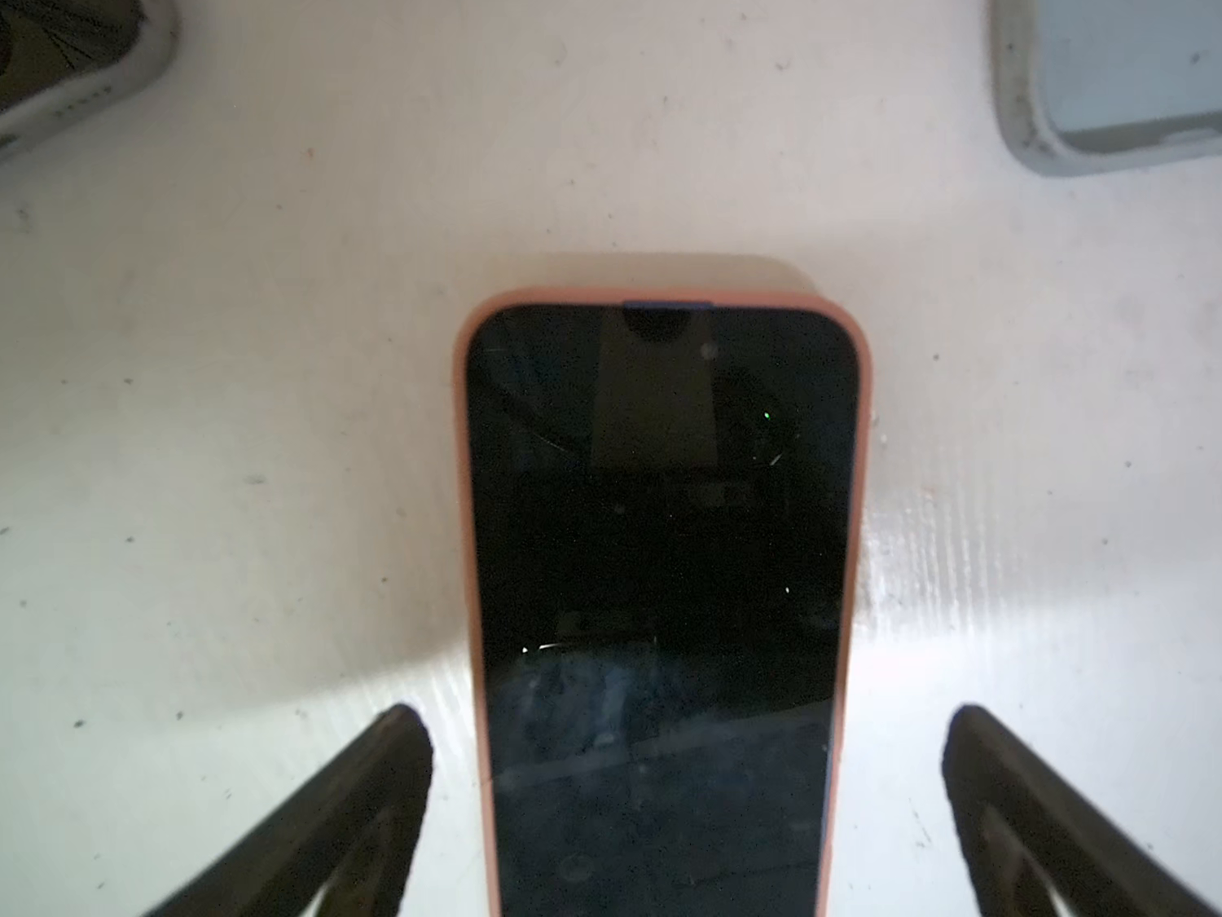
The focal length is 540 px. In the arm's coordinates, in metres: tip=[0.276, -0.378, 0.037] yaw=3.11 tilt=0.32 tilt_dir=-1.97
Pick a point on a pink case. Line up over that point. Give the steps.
Pink case: at (463, 465)
Spot straight below the gripper: (674, 679)
Gap right in the image ≈ -0.038 m
Gap up in the image ≈ 0.044 m
Image right, in the arm's axes = (cos(yaw), sin(yaw)) = (cos(3.11), sin(3.11)) = (-1.000, 0.032)
Image up, in the arm's axes = (-sin(yaw), cos(yaw)) = (-0.032, -1.000)
Move = gap right * image right + gap up * image up = -0.038 * (-1.000, 0.032) + 0.044 * (-0.032, -1.000) = (0.037, -0.045) m
Target = tip + move = (0.276, -0.378) + (0.037, -0.045) = (0.313, -0.423) m
Length of the move = sqrt(0.037^2 + (-0.045)^2) = 0.058 m
Already lined up (within 0.02 m)? 0.058 >= 0.02, so no
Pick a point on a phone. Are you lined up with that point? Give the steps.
Phone: at (662, 574)
Spot straight below the gripper: (674, 679)
Gap right in the image ≈ -0.002 m
Gap up in the image ≈ 0.022 m
Image right, in the arm's axes = (cos(yaw), sin(yaw)) = (cos(3.11), sin(3.11)) = (-1.000, 0.032)
Image up, in the arm's axes = (-sin(yaw), cos(yaw)) = (-0.032, -1.000)
Move = gap right * image right + gap up * image up = -0.002 * (-1.000, 0.032) + 0.022 * (-0.032, -1.000) = (0.001, -0.022) m
Target = tip + move = (0.276, -0.378) + (0.001, -0.022) = (0.277, -0.400) m
Length of the move = sqrt(0.001^2 + (-0.022)^2) = 0.022 m
Lined up (within 0.02 m)? 0.022 >= 0.02, so no
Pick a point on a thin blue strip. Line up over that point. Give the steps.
Thin blue strip: at (666, 306)
Spot straight below the gripper: (674, 679)
Gap right in the image ≈ -0.001 m
Gap up in the image ≈ 0.070 m
Image right, in the arm's axes = (cos(yaw), sin(yaw)) = (cos(3.11), sin(3.11)) = (-1.000, 0.032)
Image up, in the arm's axes = (-sin(yaw), cos(yaw)) = (-0.032, -1.000)
Move = gap right * image right + gap up * image up = -0.001 * (-1.000, 0.032) + 0.070 * (-0.032, -1.000) = (-0.001, -0.070) m
Target = tip + move = (0.276, -0.378) + (-0.001, -0.070) = (0.275, -0.448) m
Length of the move = sqrt((-0.001)^2 + (-0.070)^2) = 0.070 m
Already lined up (within 0.02 m)? 0.070 >= 0.02, so no
